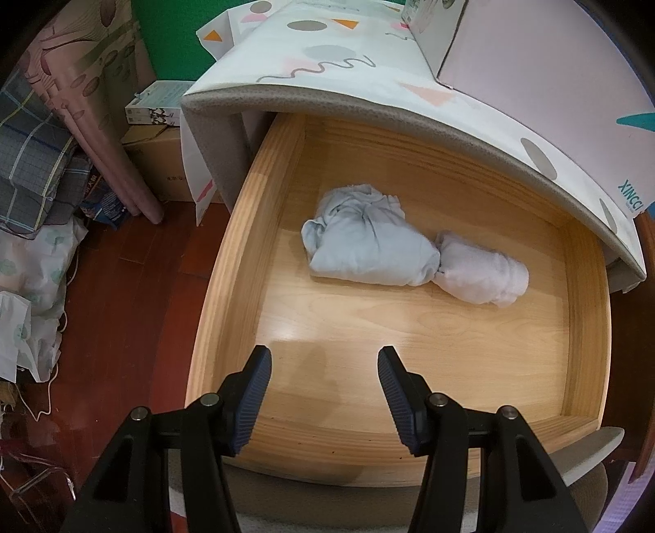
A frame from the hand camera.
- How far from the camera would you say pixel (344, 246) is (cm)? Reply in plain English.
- The camera is separated from pixel (344, 246) by 17.4 centimetres.
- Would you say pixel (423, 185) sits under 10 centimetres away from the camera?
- nope
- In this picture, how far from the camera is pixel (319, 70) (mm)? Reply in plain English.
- From where the picture was taken, pixel (319, 70) is about 93 millimetres away.
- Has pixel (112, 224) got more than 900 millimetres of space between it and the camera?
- nope
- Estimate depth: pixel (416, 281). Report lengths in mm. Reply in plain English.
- The z-distance from the camera to pixel (416, 281) is 191 millimetres.
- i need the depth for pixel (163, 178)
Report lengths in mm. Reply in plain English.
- Looking through the camera, pixel (163, 178) is about 454 millimetres away.
